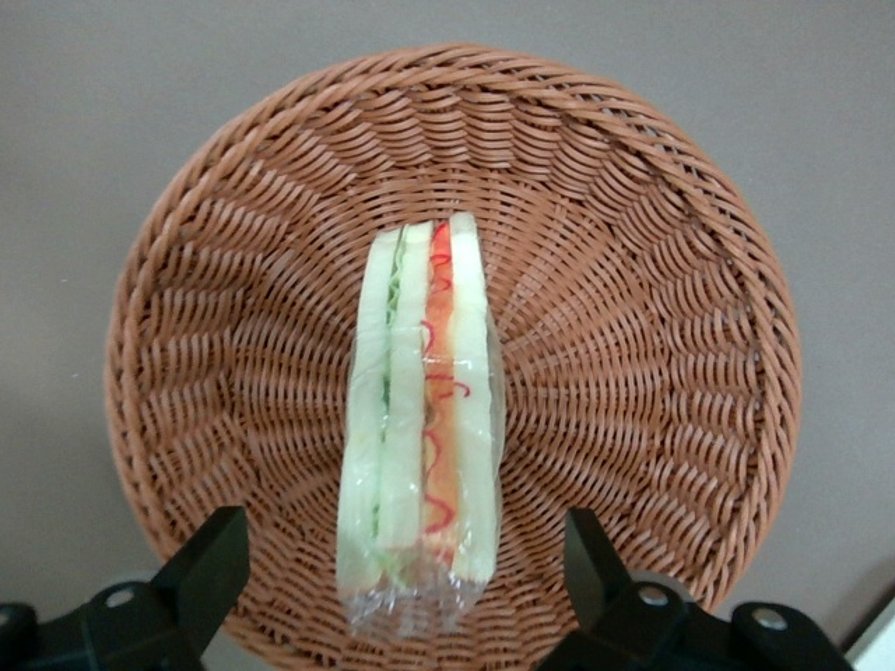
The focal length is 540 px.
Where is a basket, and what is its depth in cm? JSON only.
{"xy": [641, 306], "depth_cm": 26.0}
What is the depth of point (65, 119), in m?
0.266
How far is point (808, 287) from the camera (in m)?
0.270
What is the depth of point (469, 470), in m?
0.167
